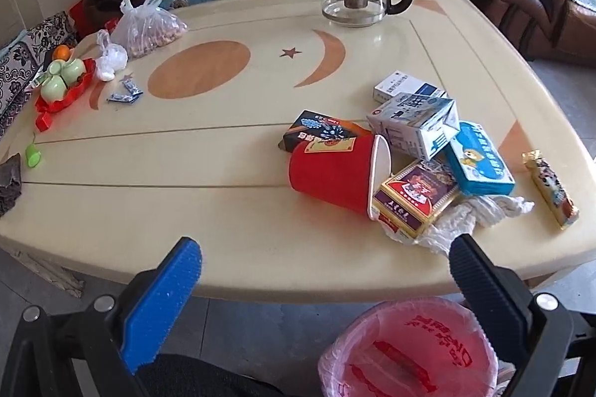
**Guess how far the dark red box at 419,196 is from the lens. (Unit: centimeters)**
27.2cm

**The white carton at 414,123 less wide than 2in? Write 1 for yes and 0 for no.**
0

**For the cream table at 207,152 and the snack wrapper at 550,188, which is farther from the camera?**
the cream table

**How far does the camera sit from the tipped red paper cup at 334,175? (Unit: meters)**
0.268m

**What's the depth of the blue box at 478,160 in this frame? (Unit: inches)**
11.4in

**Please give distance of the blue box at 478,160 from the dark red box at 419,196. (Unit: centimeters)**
8.1cm

